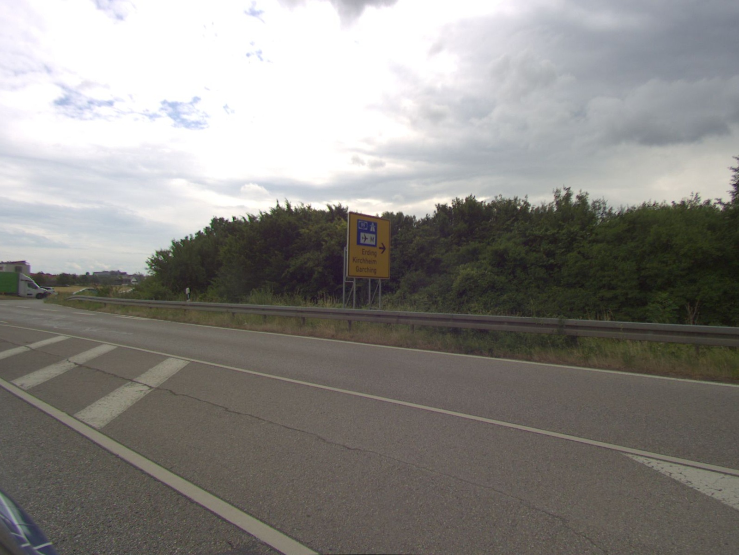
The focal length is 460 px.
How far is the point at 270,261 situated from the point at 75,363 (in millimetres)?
19800

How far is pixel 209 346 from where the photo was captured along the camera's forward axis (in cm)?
1118

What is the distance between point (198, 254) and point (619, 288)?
107 ft

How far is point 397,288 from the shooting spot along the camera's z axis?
2393cm

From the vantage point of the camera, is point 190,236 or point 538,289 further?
point 190,236

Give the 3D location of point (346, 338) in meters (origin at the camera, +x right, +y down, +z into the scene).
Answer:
(-0.60, 1.53, 11.91)

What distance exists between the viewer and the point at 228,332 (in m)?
14.6

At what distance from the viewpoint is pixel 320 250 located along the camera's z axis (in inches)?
1063

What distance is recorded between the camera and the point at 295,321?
1421 centimetres

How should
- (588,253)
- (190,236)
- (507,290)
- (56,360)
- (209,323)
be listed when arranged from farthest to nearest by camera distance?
(190,236), (507,290), (588,253), (209,323), (56,360)

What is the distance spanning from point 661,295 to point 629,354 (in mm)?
9643

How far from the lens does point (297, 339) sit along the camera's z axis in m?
12.3

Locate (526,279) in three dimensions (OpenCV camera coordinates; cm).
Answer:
(669, 6, 1959)

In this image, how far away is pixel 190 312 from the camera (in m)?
19.0

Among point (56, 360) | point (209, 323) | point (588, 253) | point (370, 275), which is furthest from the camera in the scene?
point (588, 253)

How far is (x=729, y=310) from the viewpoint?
15.0m

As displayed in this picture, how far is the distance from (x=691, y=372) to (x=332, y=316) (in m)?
8.63

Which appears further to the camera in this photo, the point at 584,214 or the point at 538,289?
the point at 584,214

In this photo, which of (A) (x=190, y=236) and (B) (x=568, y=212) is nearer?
(B) (x=568, y=212)

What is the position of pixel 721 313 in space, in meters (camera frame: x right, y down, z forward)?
(11.78, 1.16, 15.42)

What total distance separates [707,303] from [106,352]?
17.9m

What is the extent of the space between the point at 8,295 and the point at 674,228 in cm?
6796

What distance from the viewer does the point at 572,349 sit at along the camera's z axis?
8.76 meters
